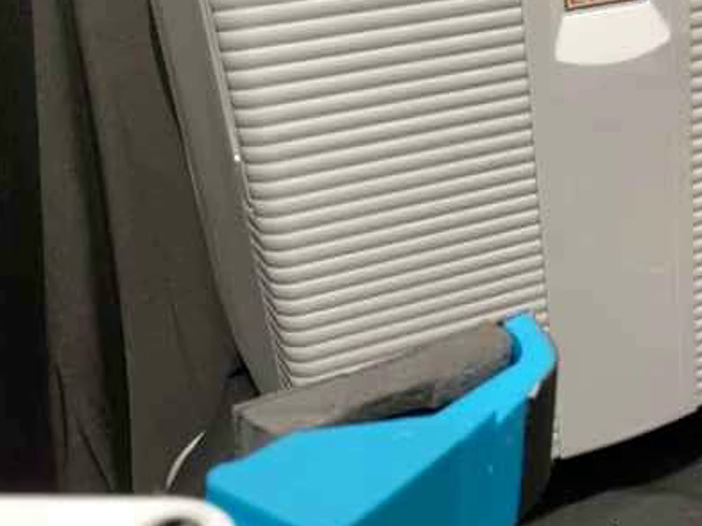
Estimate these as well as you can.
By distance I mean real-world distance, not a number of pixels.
range the spot at pixel (699, 469) to the spot at pixel (556, 131): 201 millimetres
depth to the spot at pixel (661, 194): 367 millimetres
straight-line distance the spot at pixel (661, 194) to the spot at pixel (477, 138): 101 millimetres
measured depth of the spot at pixel (645, 174): 361 millimetres
the spot at pixel (665, 16) observed depth: 340 millimetres
depth at the spot at pixel (556, 131): 341 millimetres
nearer of the spot at pixel (699, 469) and the spot at pixel (477, 138): The spot at pixel (477, 138)
depth of the spot at pixel (407, 43): 312 millimetres
